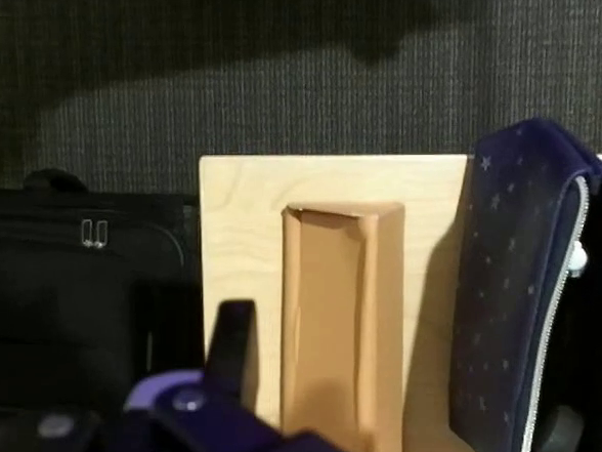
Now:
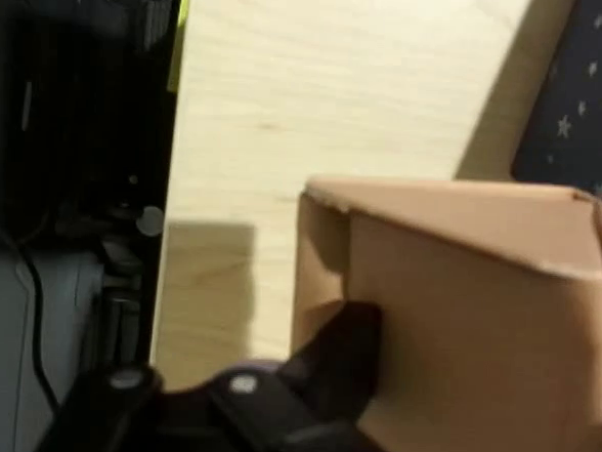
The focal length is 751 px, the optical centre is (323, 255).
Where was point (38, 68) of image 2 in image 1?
[154, 320]
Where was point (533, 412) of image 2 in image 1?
out of view
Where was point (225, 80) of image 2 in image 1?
hidden
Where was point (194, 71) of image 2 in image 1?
hidden
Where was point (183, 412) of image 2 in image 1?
on the gripper
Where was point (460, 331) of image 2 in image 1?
out of view
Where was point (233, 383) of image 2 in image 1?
on the gripper
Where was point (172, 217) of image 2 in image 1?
out of view
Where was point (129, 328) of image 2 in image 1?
out of view
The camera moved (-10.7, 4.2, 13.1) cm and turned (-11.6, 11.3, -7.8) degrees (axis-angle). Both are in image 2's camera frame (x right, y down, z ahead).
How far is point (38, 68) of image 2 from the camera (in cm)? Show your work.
Same point in image 1: (154, 320)
Lens distortion: small
Without the rotation = (154, 320) rotated by (11.6, -11.3, 7.8) degrees = (-10, 130)
Disparity in y = 130 − 68 = 62 px
Pixels from centre = 130 − 255 = -125 px
Depth = (focal length × move down − pixels from centre × move ahead) ÷ disparity = (751 × 4.2 − (-125) × 13.1) ÷ 62 = (3154.2 − (-1637.5)) ÷ 62 = 4791.7 ÷ 62 = 77.3 cm
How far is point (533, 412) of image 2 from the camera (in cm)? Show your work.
Same point in image 1: out of view, so can't triangulate
Depth ≈ 14.2 cm
